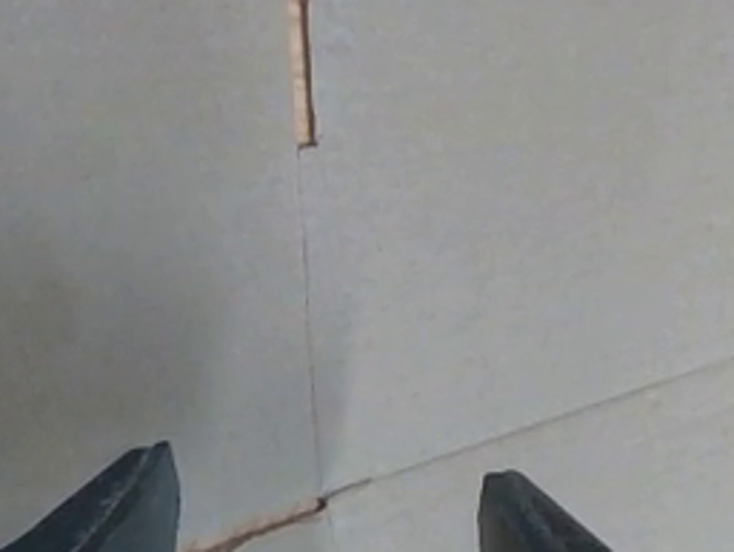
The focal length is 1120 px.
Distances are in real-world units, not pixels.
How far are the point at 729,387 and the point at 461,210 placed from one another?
0.102 m

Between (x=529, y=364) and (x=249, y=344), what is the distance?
68 millimetres

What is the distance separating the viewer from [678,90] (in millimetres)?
246

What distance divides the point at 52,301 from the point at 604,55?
0.128 metres

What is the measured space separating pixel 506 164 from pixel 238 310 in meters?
0.065

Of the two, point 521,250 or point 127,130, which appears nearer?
point 127,130

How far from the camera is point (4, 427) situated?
0.485 feet

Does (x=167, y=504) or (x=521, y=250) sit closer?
(x=167, y=504)

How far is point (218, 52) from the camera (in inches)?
6.76

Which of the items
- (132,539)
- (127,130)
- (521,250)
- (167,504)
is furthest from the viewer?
(521,250)

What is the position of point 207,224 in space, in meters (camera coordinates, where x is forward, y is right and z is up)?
(0.173, -0.025, 0.008)

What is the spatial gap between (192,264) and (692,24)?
134 mm

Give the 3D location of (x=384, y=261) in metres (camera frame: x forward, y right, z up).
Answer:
(0.197, 0.003, 0.002)

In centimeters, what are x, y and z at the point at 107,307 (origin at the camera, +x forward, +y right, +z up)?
(15.7, -3.7, -0.5)

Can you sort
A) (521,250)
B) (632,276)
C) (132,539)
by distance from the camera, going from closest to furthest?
1. (132,539)
2. (521,250)
3. (632,276)

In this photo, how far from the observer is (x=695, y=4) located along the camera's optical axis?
24.7 centimetres

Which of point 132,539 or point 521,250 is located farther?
point 521,250

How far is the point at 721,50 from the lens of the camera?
0.833 ft

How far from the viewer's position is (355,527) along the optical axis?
0.198m

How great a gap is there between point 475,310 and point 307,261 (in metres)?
0.041

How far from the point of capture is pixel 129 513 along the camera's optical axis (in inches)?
4.64

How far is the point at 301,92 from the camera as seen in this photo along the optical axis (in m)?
0.182

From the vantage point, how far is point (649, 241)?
0.803ft
